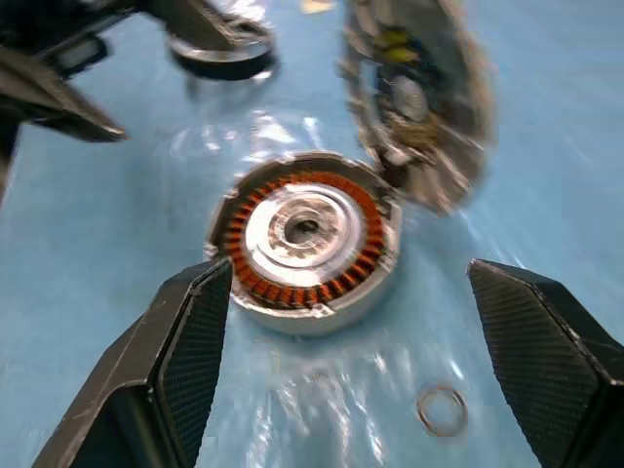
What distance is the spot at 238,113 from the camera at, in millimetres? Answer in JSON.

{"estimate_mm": 281}

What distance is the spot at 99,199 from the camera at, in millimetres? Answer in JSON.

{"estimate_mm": 252}

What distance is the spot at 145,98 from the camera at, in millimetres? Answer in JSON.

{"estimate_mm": 308}

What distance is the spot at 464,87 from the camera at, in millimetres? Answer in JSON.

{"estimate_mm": 122}

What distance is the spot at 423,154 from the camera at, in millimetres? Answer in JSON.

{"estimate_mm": 161}

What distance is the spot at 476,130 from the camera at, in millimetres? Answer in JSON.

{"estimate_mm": 125}

